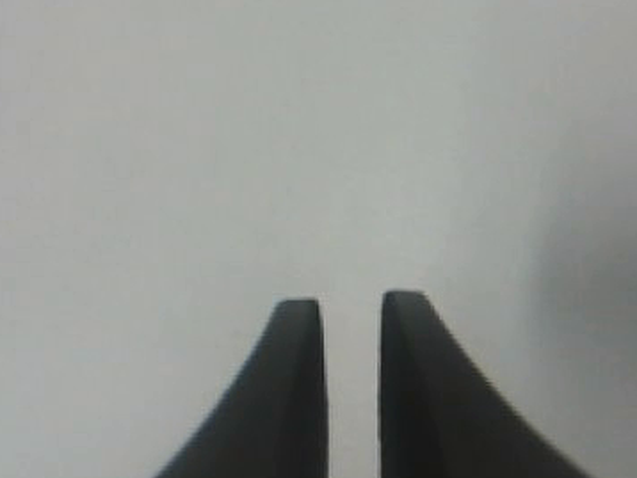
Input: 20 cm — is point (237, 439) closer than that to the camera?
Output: yes
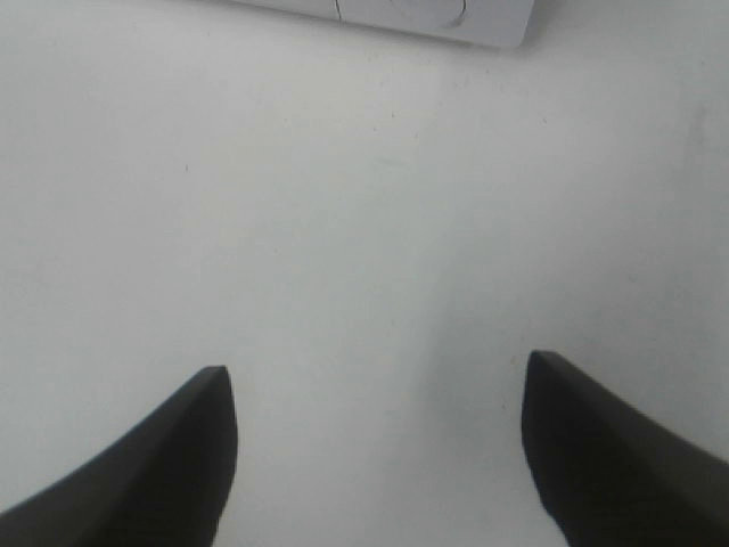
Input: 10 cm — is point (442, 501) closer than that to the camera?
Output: no
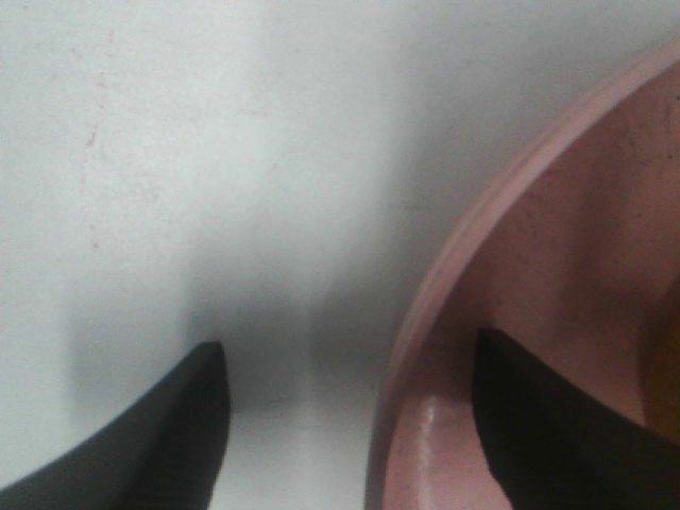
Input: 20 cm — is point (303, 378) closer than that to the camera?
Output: yes
